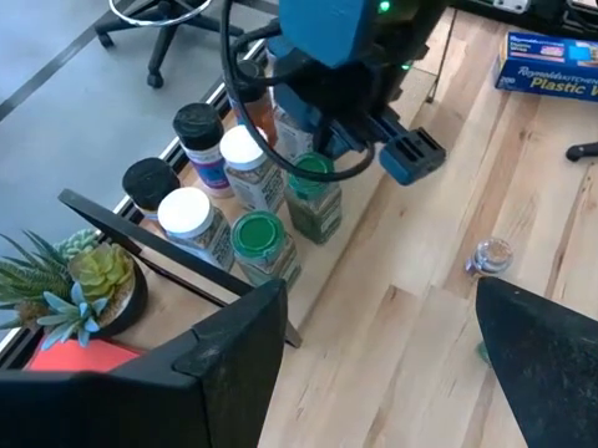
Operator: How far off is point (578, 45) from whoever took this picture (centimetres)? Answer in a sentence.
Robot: The range from the camera to point (578, 45) is 52.8 cm.
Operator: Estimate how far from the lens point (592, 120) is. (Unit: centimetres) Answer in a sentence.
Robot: The distance between the lens and point (592, 120) is 53.6 cm.
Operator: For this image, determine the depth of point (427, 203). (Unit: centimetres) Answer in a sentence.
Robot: The depth of point (427, 203) is 50.4 cm.
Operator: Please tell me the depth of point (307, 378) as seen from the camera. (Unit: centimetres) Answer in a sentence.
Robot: Along the camera's viewing axis, point (307, 378) is 42.5 cm out.
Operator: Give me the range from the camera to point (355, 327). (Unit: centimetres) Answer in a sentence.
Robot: Point (355, 327) lies at roughly 44.3 cm from the camera.
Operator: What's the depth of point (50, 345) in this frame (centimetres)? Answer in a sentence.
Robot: The distance between the camera and point (50, 345) comes out to 38.0 cm.
